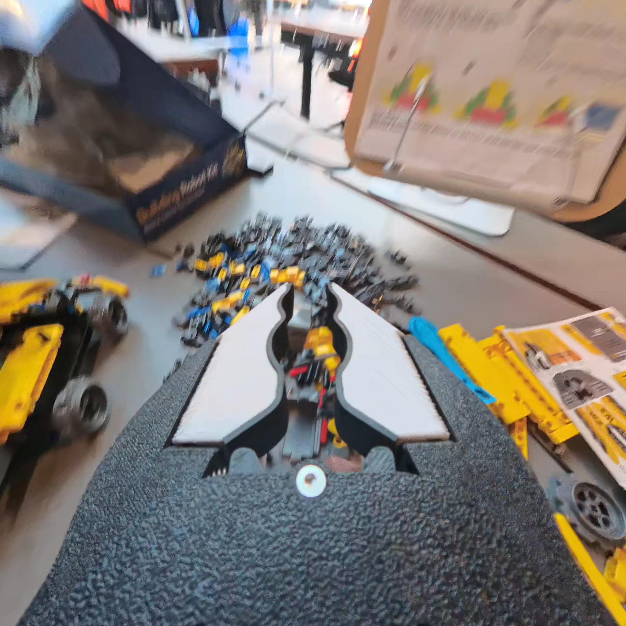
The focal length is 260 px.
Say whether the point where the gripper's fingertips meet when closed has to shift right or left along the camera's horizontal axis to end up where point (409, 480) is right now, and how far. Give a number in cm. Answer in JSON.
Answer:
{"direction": "right", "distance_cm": 2.0}

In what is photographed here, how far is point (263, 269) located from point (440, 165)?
0.825ft

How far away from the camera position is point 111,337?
224 mm

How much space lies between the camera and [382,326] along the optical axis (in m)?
0.102

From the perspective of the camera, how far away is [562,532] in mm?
164

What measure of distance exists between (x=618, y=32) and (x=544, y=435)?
395 mm

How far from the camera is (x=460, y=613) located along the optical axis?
37 millimetres

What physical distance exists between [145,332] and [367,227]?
0.303m

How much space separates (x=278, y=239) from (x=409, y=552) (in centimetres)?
32.6

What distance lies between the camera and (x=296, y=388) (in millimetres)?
219

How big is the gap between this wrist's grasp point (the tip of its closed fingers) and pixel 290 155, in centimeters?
45.9

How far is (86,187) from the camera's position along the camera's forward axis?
0.295m

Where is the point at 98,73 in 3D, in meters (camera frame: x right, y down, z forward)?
(-0.179, -0.200, 0.220)

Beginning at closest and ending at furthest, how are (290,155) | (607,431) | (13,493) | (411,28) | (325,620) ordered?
(325,620) → (13,493) → (607,431) → (411,28) → (290,155)

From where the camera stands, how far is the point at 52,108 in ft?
1.094

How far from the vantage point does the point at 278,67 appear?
398.1 centimetres

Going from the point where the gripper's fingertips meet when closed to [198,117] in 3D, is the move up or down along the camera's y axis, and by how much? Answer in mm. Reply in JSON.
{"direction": "up", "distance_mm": 226}

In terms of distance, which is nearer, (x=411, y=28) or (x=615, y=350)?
(x=615, y=350)

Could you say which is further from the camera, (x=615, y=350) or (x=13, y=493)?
(x=615, y=350)

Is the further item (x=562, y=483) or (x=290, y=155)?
(x=290, y=155)

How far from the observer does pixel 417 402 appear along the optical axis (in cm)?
7.3

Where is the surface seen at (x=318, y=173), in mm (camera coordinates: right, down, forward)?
(10, -251, 472)

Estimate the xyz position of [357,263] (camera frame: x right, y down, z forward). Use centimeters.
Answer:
(5.3, -5.9, 31.0)

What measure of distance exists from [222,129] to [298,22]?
2.003 meters

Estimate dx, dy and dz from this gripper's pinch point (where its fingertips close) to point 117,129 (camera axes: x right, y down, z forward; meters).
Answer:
(-0.251, -0.222, 0.185)

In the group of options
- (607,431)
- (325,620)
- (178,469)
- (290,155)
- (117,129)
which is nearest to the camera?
(325,620)

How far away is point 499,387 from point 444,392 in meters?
0.184
